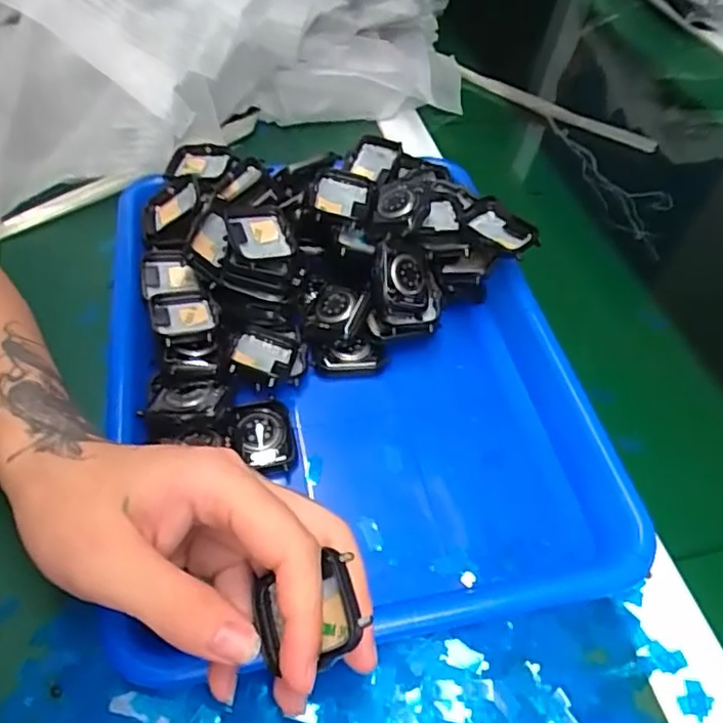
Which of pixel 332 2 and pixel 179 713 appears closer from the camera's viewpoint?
pixel 179 713

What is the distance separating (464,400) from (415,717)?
0.550ft

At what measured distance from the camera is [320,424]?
35.1cm

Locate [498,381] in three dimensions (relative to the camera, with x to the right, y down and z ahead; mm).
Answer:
(81, 12, 368)

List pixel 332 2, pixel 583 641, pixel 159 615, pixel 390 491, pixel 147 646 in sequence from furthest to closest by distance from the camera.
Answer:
pixel 332 2 > pixel 390 491 > pixel 583 641 > pixel 147 646 > pixel 159 615

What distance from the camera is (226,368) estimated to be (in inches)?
13.46

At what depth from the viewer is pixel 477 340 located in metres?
0.389

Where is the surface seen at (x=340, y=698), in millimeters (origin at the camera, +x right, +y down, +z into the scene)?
(-9, 142, 260)

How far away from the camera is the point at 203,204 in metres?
0.400

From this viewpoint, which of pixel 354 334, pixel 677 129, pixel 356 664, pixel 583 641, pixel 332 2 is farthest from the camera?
pixel 677 129

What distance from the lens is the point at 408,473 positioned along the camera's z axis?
0.342m

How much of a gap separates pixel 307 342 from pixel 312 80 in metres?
0.262

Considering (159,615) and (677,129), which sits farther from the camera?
(677,129)

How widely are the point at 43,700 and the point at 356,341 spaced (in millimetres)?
228

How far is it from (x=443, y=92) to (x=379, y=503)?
40.7 centimetres

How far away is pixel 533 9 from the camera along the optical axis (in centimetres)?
94.5

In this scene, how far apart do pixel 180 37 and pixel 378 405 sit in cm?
28.0

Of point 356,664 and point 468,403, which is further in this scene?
point 468,403

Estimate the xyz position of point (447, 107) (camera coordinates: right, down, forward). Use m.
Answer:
(0.079, -0.235, 0.572)

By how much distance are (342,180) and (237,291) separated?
0.103m

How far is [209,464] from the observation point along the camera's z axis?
0.219 metres

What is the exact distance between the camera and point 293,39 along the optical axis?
465 mm

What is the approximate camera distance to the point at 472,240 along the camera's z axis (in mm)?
378
